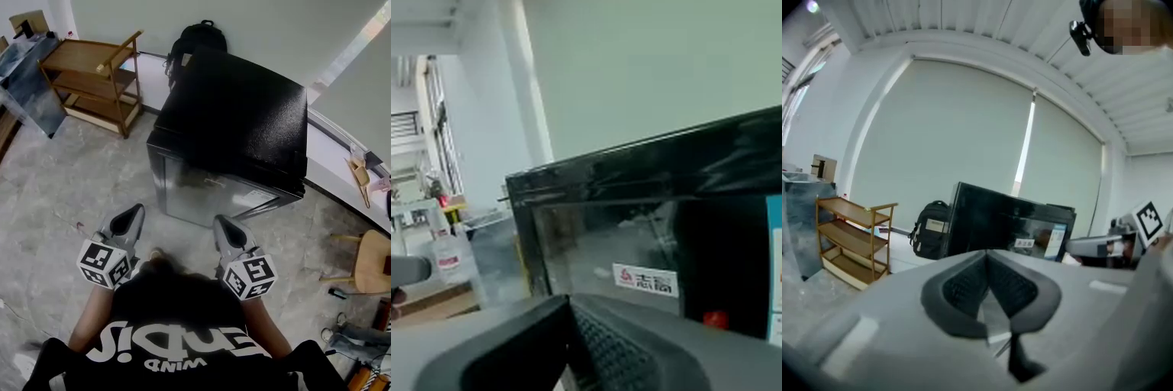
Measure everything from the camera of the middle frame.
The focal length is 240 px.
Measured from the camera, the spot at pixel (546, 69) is 169 centimeters away.
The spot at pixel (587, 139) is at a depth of 158 centimeters.
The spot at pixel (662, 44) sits 104 centimeters from the camera.
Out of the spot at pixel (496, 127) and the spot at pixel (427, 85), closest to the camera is the spot at pixel (496, 127).
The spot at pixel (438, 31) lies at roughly 225 centimeters from the camera.
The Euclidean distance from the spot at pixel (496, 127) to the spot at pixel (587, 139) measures 100 centimeters.
